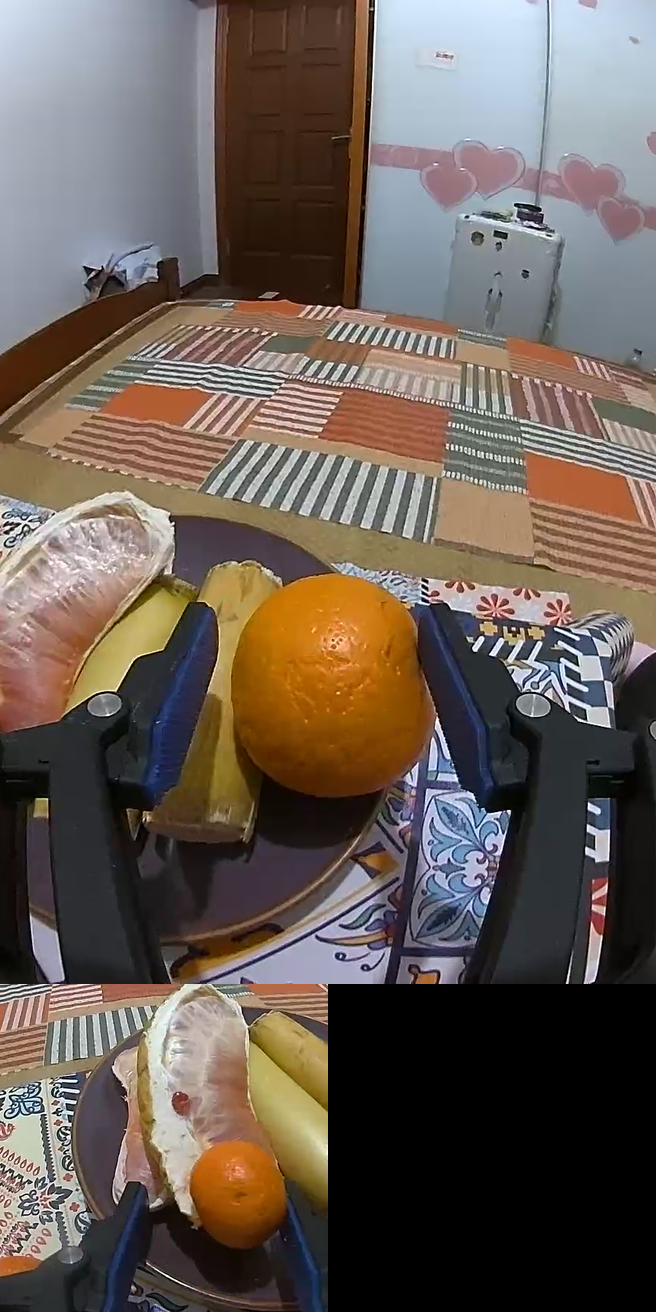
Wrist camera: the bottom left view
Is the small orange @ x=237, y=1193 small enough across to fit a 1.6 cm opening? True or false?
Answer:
False
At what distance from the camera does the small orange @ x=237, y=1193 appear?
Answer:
9.3 cm, roughly.
